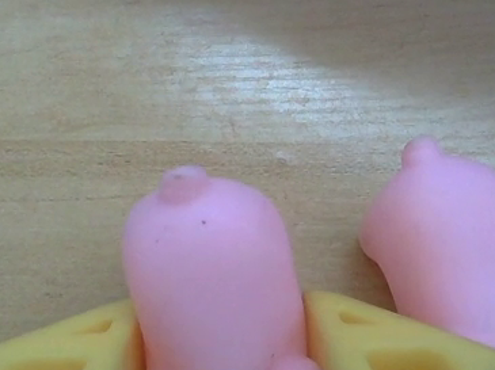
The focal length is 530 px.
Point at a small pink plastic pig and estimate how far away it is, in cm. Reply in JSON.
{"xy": [209, 267], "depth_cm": 7.5}
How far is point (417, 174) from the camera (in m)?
0.09
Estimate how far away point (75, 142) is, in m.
0.12
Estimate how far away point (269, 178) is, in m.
0.12
